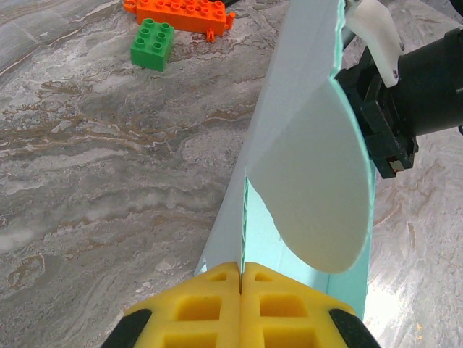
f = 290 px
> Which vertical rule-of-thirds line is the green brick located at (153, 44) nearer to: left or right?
Left
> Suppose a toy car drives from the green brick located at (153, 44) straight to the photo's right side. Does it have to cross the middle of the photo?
Yes
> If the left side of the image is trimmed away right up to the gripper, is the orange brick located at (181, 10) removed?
Yes
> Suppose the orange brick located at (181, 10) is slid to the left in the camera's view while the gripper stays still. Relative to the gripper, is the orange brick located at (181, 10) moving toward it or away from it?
Away from it
